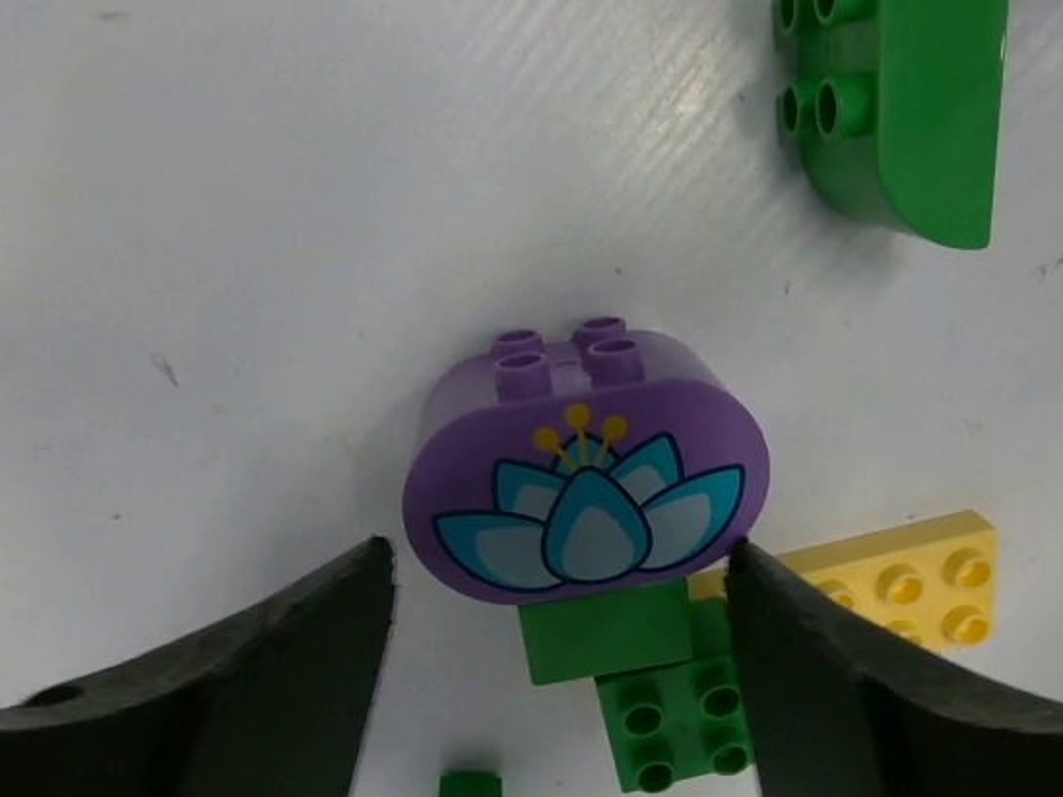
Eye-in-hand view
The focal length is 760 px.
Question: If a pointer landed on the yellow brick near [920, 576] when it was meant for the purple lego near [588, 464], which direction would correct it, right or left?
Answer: Left.

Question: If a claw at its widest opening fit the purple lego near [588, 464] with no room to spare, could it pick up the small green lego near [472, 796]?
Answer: Yes.

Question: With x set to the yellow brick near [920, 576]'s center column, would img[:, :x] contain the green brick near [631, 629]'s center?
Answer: Yes.

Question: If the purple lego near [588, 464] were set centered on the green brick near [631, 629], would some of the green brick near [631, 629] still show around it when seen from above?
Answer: No.

